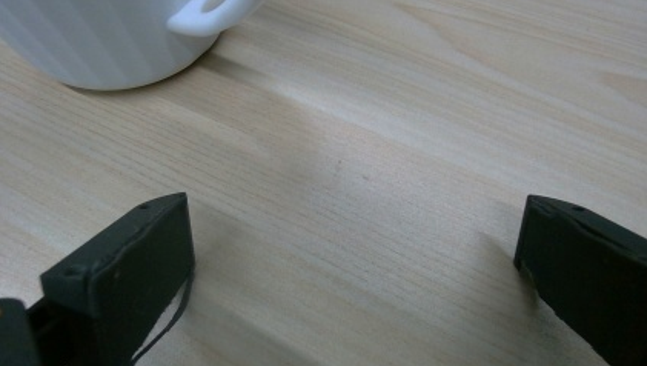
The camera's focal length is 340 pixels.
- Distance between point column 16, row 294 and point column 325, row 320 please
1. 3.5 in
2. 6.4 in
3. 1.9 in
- 1
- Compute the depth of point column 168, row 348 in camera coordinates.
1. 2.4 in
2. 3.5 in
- 2
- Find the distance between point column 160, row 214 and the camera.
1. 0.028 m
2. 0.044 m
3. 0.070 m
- 3
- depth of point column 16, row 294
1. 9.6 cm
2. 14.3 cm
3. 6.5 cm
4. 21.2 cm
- 1
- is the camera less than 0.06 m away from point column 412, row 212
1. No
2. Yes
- 1
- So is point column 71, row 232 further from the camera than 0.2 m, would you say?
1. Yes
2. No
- 2
